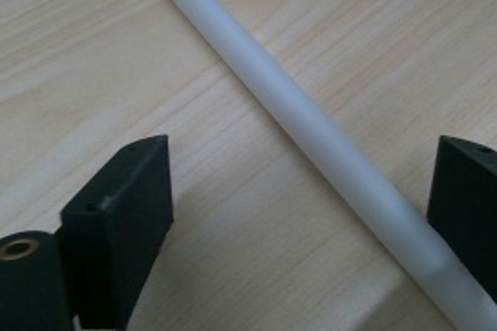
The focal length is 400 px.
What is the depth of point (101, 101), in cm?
12.5
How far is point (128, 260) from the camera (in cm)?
7.0
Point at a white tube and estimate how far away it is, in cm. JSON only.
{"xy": [413, 242], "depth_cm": 9.8}
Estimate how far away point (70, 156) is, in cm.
11.6
